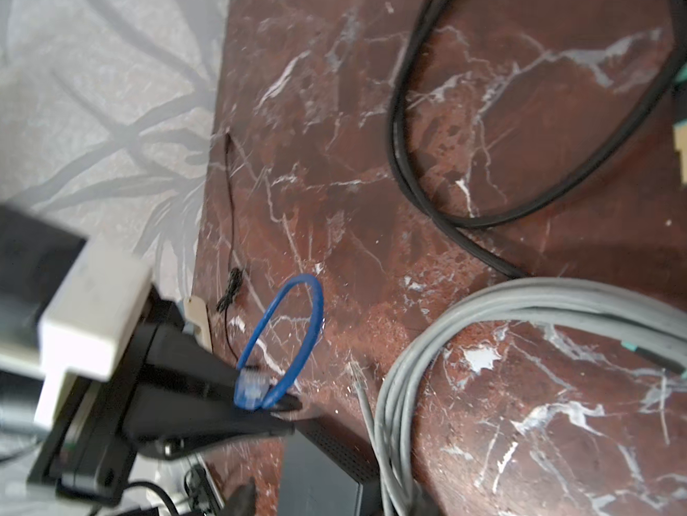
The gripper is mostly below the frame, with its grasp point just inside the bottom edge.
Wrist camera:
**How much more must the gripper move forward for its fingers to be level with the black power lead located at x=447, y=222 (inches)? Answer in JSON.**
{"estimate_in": 5.8}

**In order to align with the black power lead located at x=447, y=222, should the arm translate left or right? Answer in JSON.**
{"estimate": "right"}

